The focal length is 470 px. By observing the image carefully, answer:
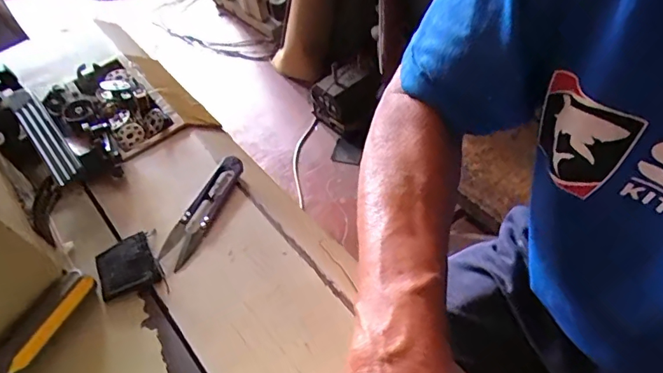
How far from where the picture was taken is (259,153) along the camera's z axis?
142.3 centimetres

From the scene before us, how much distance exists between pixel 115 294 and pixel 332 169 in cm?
106.8

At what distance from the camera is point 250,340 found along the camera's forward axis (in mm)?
294

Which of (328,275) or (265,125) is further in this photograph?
(265,125)

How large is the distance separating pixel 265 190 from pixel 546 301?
248mm

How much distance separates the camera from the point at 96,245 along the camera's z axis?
34.7 centimetres

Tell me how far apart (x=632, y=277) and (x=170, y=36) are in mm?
1749

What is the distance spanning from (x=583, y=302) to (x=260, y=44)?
5.494 ft

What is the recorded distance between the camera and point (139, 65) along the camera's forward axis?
1.594 feet

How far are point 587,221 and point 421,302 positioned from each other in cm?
13.8

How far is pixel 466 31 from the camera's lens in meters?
0.302

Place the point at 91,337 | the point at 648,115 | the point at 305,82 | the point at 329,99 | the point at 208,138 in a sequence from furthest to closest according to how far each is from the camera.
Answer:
1. the point at 305,82
2. the point at 329,99
3. the point at 208,138
4. the point at 91,337
5. the point at 648,115

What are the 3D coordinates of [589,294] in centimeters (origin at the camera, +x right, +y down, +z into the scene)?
(18.1, 7.6, 32.9)

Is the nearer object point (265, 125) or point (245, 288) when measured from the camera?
point (245, 288)

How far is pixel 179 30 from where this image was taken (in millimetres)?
1780

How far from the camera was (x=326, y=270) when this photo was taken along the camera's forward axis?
32.3 cm

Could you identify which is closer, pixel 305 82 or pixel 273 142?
pixel 273 142

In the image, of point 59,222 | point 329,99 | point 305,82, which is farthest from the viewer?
point 305,82

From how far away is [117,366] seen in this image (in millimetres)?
295

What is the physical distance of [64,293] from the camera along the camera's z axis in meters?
0.310

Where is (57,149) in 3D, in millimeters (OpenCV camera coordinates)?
(-191, -25, 327)

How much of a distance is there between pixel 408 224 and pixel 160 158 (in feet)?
0.770

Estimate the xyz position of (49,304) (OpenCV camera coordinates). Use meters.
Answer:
(-0.184, 0.077, 0.305)
